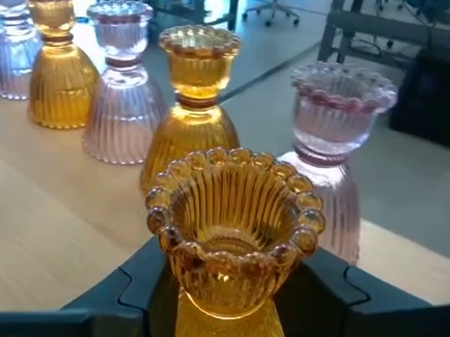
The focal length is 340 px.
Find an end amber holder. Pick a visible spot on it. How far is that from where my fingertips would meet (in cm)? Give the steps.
Where the fingertips would meet: pixel (230, 242), depth ~ 10.9 cm
End amber holder: pixel (236, 223), depth ~ 9.8 cm
Forward = object depth - fingertip depth = 9.8 - 10.9 = -1.1 cm
Right of the fingertips ~ 0.1 cm
Down from the fingertips ~ -0.7 cm
Straight-line distance = sqrt(forward**2 + right**2 + down**2) = sqrt((-1.1)**2 + 0.1**2 + (-0.7)**2) = 1.3 cm
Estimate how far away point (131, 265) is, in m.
0.076
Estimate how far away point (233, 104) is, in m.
2.407
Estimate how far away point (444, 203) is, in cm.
168.6
